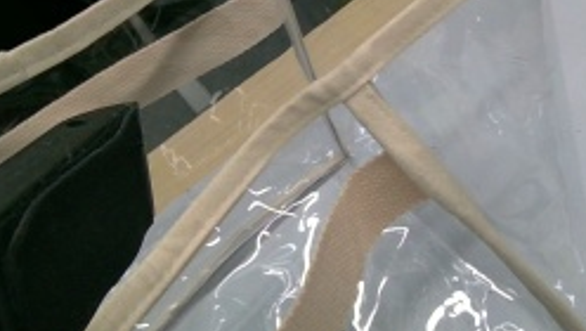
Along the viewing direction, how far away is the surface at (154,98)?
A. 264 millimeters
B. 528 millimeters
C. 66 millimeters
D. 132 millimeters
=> A
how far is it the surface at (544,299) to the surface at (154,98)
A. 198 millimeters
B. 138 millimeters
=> A
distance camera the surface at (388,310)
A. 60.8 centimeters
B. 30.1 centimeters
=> B
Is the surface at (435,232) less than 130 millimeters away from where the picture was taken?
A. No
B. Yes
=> A
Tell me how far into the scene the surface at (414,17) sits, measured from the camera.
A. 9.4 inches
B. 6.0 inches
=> B
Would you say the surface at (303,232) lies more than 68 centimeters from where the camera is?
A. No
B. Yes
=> A
